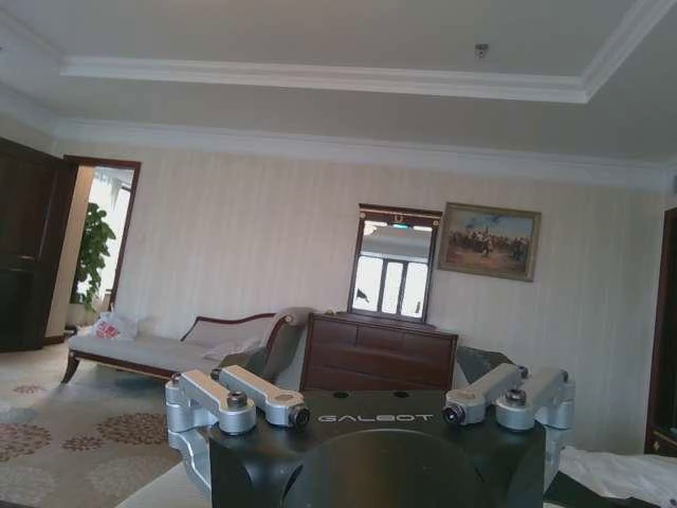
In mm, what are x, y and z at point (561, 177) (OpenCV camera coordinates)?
(1894, -699, 3550)

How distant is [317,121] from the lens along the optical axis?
3.543 metres

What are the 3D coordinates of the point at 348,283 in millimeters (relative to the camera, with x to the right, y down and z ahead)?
(77, 218, 3762)

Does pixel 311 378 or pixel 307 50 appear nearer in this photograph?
pixel 307 50

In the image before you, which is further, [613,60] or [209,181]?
[209,181]

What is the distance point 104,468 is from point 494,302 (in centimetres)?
298.4

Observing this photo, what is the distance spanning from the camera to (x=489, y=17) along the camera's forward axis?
218.8cm

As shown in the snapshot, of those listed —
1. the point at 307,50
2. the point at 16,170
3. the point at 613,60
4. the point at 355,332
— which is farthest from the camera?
the point at 16,170

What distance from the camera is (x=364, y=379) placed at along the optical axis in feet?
10.462

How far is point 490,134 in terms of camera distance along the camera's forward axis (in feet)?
10.943

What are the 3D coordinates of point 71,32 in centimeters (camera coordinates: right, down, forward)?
(-187.3, -158.0, 288.7)

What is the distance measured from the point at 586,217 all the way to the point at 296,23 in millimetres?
2753

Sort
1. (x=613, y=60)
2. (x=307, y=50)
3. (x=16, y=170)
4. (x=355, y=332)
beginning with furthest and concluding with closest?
(x=16, y=170), (x=355, y=332), (x=307, y=50), (x=613, y=60)

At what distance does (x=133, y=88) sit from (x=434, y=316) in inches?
123.75

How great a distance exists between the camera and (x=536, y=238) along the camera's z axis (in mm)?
3529

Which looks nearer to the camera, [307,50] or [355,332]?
[307,50]

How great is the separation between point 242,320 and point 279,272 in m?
0.548

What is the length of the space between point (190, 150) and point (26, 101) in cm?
159.4

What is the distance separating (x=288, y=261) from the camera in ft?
12.711

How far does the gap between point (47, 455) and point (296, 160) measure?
9.481ft

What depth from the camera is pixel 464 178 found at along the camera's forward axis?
3.687 meters

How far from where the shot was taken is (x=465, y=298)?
11.756ft

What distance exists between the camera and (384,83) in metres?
2.865
